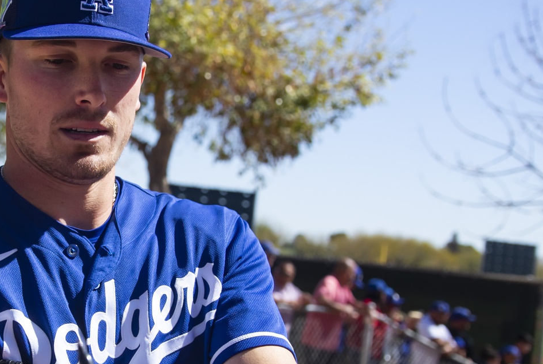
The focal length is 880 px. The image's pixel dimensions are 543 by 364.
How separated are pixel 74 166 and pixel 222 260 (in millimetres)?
356

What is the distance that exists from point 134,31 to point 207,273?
1.61ft

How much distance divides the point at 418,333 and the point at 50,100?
9.84m

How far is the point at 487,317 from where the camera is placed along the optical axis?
14608 millimetres

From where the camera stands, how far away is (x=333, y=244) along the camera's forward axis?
18901mm

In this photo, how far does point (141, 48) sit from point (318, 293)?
30.8 ft

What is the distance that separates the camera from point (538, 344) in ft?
43.1

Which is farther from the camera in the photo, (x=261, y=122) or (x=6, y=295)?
(x=261, y=122)

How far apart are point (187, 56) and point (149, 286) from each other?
323 inches

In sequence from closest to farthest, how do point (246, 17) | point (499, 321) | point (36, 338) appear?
point (36, 338), point (246, 17), point (499, 321)

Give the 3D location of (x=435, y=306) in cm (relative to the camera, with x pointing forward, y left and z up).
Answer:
(1146, -210, -162)

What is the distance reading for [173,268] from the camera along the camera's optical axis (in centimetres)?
172

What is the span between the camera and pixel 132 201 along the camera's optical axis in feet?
5.99

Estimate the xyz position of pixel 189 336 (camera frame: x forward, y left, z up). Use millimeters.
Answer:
(1686, 160, -302)

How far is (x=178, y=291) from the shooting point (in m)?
1.70

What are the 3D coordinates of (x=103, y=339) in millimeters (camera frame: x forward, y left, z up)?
(1585, 311, -290)

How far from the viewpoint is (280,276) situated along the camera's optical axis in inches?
428

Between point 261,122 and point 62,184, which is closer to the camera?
point 62,184

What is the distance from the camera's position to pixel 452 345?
11.0m

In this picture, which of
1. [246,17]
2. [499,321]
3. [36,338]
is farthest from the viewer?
[499,321]

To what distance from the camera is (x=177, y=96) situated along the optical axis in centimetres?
1067

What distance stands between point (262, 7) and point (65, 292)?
9598 mm

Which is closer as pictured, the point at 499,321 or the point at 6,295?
the point at 6,295
